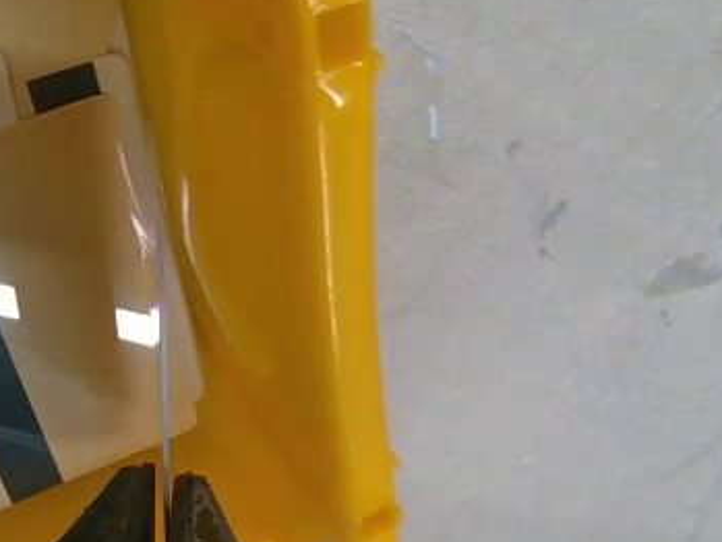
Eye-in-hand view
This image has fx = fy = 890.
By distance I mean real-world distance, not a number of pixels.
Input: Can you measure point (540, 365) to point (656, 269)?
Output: About 4.5 centimeters
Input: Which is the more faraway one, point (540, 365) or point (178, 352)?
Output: Point (540, 365)
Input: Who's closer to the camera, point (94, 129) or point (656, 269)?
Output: Point (94, 129)
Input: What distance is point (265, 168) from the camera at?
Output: About 13.2 centimeters
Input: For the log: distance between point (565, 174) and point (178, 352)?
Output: About 11.8 centimeters
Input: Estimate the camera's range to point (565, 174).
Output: About 25.3 centimeters
